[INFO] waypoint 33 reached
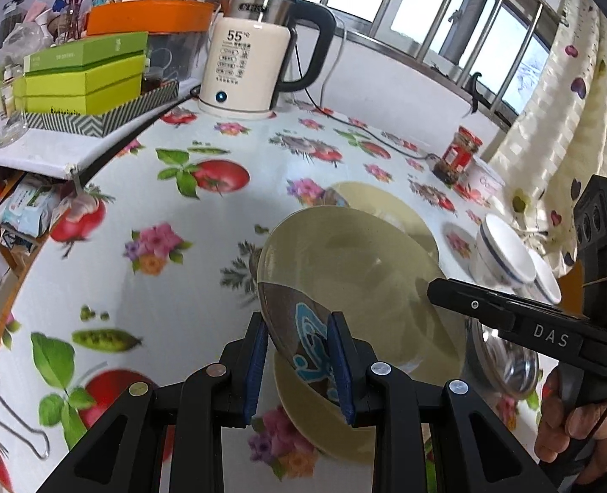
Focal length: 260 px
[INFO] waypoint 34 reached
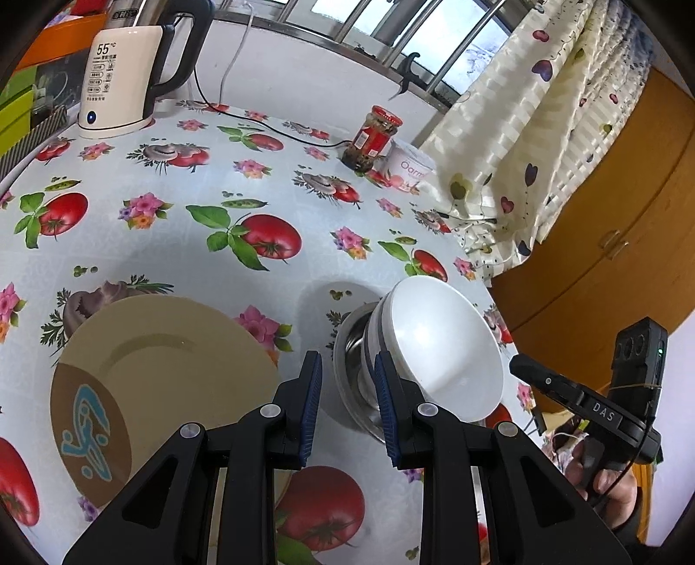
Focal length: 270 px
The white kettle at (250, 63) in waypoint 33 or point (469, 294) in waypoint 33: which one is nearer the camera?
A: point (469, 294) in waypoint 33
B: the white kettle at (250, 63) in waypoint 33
A
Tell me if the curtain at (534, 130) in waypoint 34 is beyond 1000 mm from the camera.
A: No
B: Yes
A
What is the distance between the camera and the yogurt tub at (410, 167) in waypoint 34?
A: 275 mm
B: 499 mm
B
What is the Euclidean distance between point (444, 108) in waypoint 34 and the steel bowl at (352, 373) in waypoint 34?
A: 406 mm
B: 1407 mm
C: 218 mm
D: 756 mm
D
